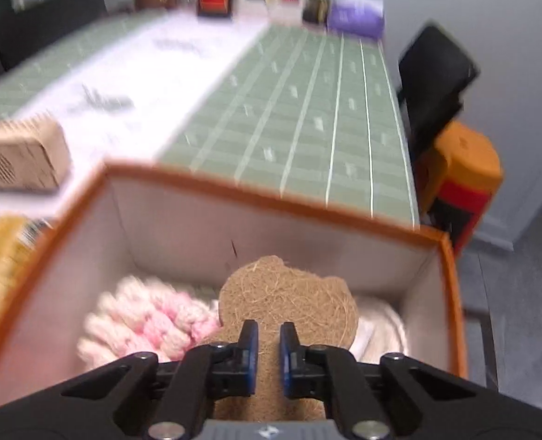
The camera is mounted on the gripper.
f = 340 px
Of the spot at pixel 541,200 and the spot at pixel 57,130, the more distant from the viewpoint is the spot at pixel 541,200.
Looking at the spot at pixel 536,108 and the spot at pixel 449,323, the one further back is the spot at pixel 536,108.
The distance separating the spot at pixel 449,323 and the spot at pixel 536,108 is roughly 116.4 centimetres.
The z-distance from the camera to the spot at pixel 426,345 is 16.7 centimetres.
As for the spot at pixel 201,110 and the spot at pixel 241,165, the farther away is the spot at pixel 201,110.
